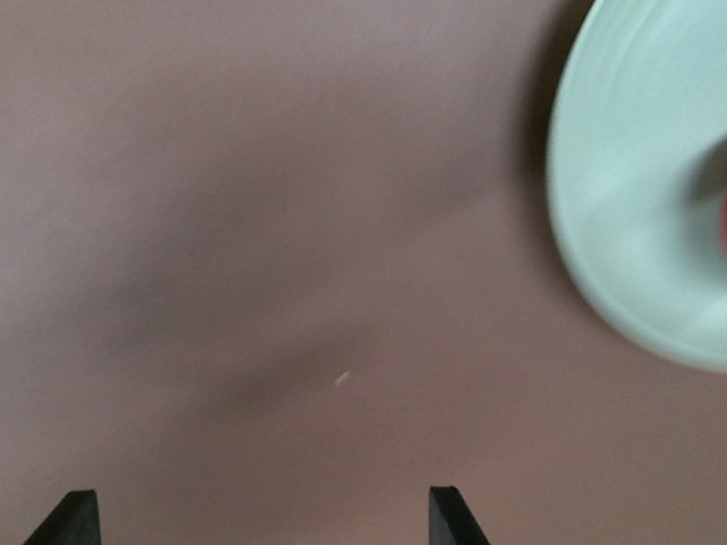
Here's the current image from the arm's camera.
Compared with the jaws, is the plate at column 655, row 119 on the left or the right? right
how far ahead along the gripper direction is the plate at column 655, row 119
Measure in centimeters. 9.8
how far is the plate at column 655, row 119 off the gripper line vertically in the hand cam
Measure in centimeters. up: 12.7
